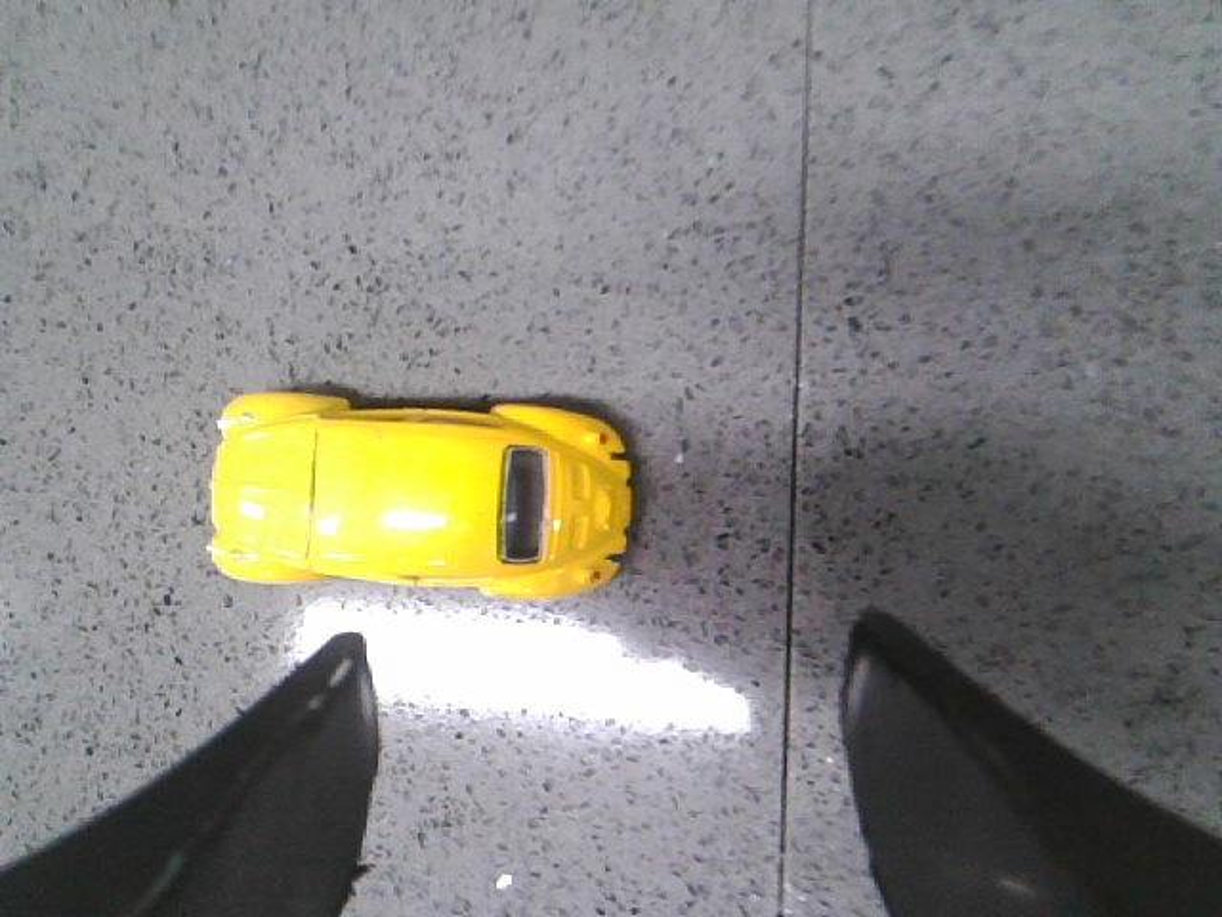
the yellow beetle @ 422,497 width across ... 4cm
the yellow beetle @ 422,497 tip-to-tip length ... 10cm
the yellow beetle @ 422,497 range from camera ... 21cm
